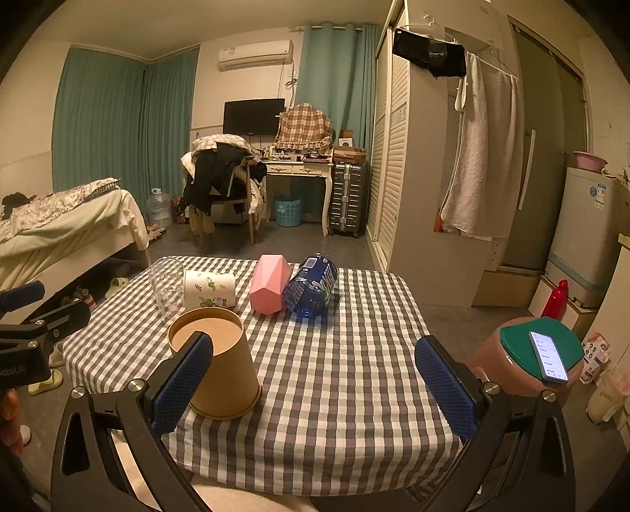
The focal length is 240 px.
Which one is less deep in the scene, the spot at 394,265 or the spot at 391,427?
the spot at 391,427
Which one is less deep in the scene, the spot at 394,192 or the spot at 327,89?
the spot at 394,192
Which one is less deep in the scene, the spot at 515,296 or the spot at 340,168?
the spot at 515,296
